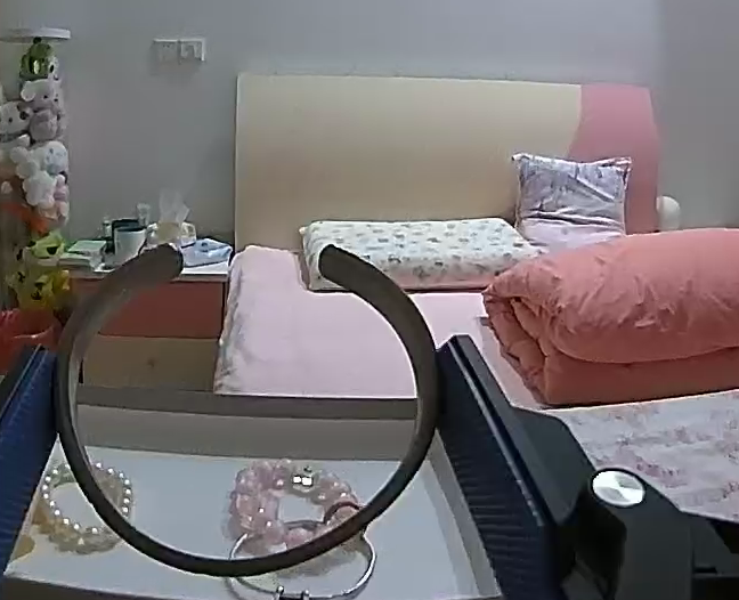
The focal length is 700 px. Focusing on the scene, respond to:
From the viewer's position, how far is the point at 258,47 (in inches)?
85.33

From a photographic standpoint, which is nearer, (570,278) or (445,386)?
(445,386)

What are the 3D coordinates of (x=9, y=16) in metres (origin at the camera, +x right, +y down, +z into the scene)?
(-1.208, -0.938, 2.014)

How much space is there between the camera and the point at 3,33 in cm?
195.9

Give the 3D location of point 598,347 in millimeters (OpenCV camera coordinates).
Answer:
(401, 93, 1191)

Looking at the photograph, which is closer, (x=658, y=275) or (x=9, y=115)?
(x=658, y=275)

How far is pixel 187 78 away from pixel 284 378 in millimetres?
1266

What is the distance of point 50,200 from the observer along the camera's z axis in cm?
200.7

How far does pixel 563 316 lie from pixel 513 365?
0.268 m

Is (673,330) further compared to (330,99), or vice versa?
(330,99)

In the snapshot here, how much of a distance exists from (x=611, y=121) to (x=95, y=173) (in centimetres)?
179.1

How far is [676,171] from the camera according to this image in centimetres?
247.1

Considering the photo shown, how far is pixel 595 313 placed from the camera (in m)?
1.196

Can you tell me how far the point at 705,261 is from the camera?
1.283 meters

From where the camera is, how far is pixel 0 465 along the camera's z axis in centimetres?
8.7

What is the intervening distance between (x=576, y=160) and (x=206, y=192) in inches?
49.67

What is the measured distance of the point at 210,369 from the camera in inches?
80.64

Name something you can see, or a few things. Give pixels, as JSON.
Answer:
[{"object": "dark open cuff bangle", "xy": [411, 345]}]
